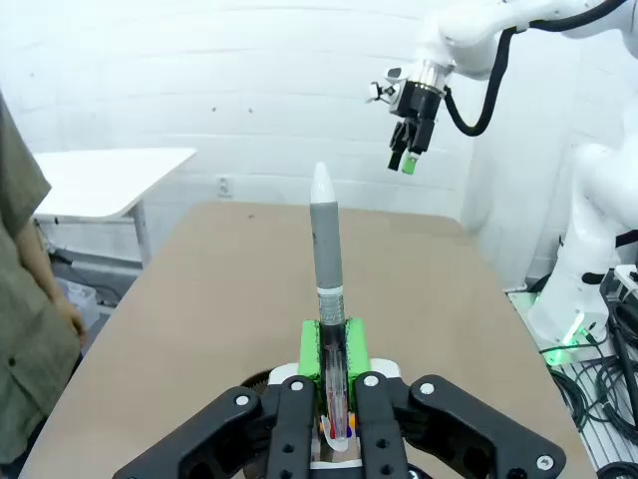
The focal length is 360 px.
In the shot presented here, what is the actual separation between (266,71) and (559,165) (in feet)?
5.10

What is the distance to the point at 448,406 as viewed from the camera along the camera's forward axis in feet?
0.29

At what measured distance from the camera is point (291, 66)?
1.49 metres

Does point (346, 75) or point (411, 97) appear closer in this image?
point (411, 97)

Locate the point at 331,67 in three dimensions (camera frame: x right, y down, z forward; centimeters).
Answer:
(5.9, -79.1, 148.6)

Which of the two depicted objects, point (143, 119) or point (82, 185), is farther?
point (143, 119)

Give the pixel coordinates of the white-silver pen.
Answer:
(328, 250)

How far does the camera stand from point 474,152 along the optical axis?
158.4 centimetres

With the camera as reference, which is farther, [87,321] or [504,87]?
[87,321]

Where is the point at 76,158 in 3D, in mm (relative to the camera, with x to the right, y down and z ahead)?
(-890, -317, 1096)

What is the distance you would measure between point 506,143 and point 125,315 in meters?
1.72

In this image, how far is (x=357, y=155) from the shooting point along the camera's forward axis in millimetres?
1667

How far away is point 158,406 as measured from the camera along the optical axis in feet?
1.06

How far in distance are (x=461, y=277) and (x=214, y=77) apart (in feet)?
4.75

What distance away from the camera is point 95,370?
0.35 meters

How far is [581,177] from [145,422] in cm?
77.4

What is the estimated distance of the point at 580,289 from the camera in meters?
0.56

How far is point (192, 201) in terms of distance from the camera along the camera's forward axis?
1804mm
